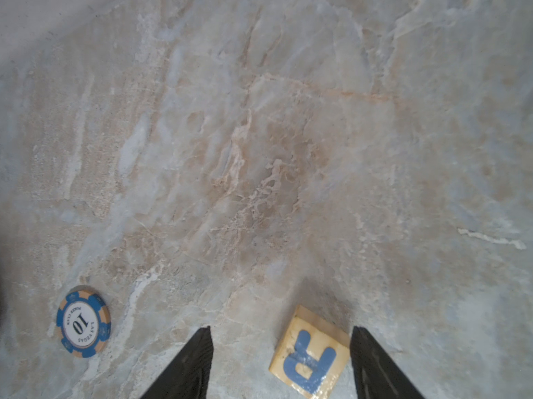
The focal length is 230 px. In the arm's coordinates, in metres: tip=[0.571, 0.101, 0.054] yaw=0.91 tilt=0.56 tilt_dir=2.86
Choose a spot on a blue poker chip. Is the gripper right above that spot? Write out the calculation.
Blue poker chip: pixel (83, 314)
Where the gripper would land: (285, 322)
Gap right in the picture ≈ -0.135 m
Gap up in the picture ≈ -0.009 m, after correcting for the viewing angle (in raw pixels, the point is above the landing spot)
Picture right, in the arm's axes = (cos(yaw), sin(yaw)) = (cos(0.91), sin(0.91)) = (0.614, 0.790)
Picture up, in the arm's axes = (-sin(yaw), cos(yaw)) = (-0.790, 0.614)
Move = gap right · picture right + gap up · picture up = -0.135 · (0.614, 0.790) + (-0.009) · (-0.790, 0.614) = (-0.076, -0.112) m
New position = tip + move = (0.571, 0.101) + (-0.076, -0.112) = (0.495, -0.011) m
Distance to move = √((-0.076)² + (-0.112)²) = 0.135 m
Lined up (within 0.02 m)? 0.135 ≥ 0.02, so no
